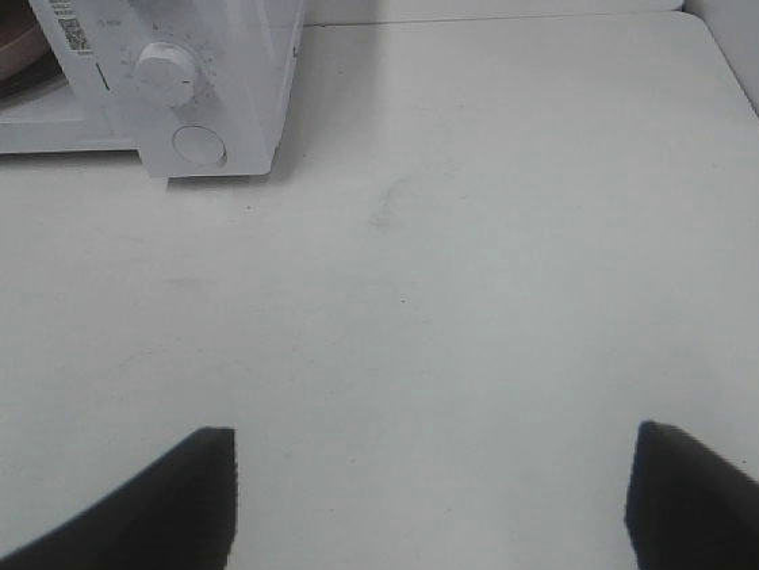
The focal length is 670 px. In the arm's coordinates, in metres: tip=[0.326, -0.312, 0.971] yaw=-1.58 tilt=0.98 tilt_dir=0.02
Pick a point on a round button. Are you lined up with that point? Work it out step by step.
Round button: pixel (167, 73)
Going straight down, the gripper lands: below the image
Offset right in the image ≈ -0.167 m
Offset up in the image ≈ 0.322 m
Image right, in the arm's axes = (cos(yaw), sin(yaw)) = (cos(-1.58), sin(-1.58)) = (-0.009, -1.000)
Image up, in the arm's axes = (-sin(yaw), cos(yaw)) = (1.000, -0.009)
Move = offset right × image right + offset up × image up = -0.167 × (-0.009, -1.000) + 0.322 × (1.000, -0.009) = (0.324, 0.164) m
Target = tip + move = (0.326, -0.312) + (0.324, 0.164) = (0.650, -0.148) m
Length of the move = √(0.324² + 0.164²) = 0.363 m
Lined up (within 0.02 m)? 0.363 ≥ 0.02, so no
